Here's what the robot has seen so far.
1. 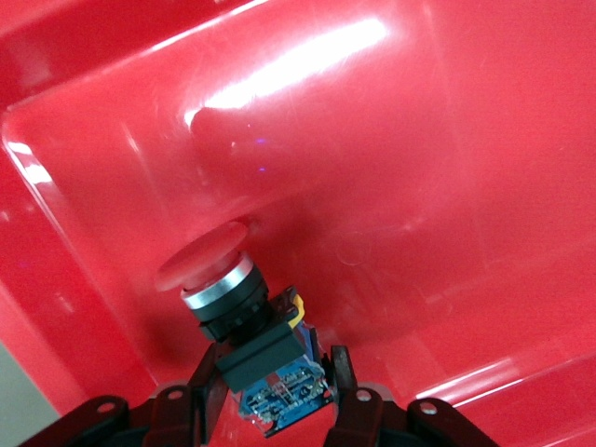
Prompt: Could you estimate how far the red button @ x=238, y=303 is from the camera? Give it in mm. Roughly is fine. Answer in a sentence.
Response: That's 124 millimeters.

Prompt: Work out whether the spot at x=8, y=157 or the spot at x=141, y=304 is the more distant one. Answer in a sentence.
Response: My answer is the spot at x=141, y=304.

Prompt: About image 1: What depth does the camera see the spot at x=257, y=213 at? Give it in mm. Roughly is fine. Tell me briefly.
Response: Looks like 155 millimeters.

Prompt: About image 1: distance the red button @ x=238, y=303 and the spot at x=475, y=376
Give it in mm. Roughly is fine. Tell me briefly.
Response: approx 139 millimeters

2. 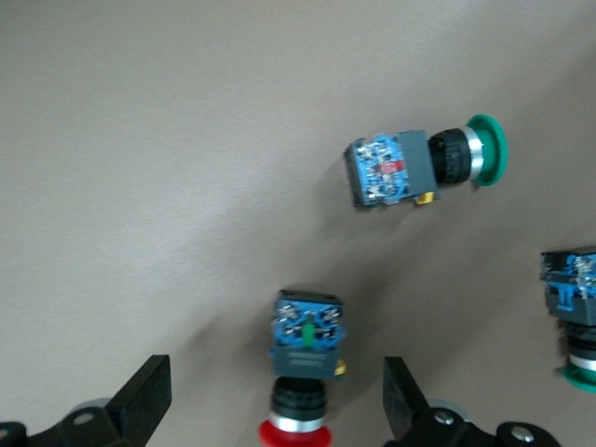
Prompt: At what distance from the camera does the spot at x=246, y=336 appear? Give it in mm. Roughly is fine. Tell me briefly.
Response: About 204 millimeters from the camera.

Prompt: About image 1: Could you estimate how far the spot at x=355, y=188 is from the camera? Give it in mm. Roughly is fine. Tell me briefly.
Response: 156 millimeters or so.

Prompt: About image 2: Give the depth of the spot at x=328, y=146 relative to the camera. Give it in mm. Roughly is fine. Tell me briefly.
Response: Estimated at 207 millimeters.

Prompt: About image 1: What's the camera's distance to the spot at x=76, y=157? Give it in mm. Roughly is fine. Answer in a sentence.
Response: That's 143 millimeters.

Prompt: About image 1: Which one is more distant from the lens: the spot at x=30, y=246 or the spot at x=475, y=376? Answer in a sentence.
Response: The spot at x=475, y=376 is the more distant one.

